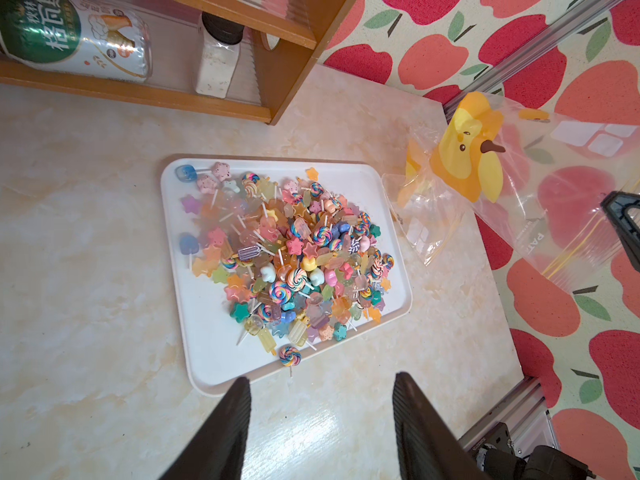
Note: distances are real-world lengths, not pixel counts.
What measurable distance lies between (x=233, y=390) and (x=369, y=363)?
38.6 cm

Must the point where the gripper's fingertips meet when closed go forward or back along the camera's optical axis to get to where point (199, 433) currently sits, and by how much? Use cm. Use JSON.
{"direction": "back", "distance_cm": 2.7}

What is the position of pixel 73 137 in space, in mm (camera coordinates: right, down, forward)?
(-271, -105, 291)

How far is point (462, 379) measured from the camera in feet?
1.770

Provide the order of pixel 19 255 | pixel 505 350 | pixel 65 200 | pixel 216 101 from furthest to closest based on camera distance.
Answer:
pixel 505 350 > pixel 216 101 > pixel 65 200 > pixel 19 255

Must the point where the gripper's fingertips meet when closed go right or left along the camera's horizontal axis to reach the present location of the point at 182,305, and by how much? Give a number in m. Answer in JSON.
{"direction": "left", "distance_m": 0.157}

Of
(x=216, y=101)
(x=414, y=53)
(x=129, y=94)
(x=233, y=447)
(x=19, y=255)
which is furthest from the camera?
(x=414, y=53)

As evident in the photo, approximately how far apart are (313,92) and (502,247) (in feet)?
2.054

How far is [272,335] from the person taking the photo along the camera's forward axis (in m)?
0.352

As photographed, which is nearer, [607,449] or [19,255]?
[19,255]

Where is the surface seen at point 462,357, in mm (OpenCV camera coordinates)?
(291, 225, 555)

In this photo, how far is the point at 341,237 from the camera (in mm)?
403

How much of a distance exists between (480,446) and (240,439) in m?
0.614

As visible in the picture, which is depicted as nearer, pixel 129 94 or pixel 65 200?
pixel 65 200

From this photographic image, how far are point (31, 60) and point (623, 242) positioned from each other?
543 mm

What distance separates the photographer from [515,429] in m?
0.590

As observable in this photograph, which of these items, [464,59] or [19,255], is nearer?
[19,255]

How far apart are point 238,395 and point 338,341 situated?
336 millimetres

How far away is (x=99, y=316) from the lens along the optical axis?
26.9cm

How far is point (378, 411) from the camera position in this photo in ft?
1.371

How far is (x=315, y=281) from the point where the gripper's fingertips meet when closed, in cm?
26.6

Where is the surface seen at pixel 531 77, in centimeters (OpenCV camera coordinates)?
(51.9, -37.3, 65.6)

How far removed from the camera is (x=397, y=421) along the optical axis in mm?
91

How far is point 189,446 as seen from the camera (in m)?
0.065

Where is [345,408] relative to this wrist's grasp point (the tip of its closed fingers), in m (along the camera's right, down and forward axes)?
(0.037, 0.177, 0.293)

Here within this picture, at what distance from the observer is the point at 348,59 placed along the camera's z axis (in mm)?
576

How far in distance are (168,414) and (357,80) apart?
2.060ft
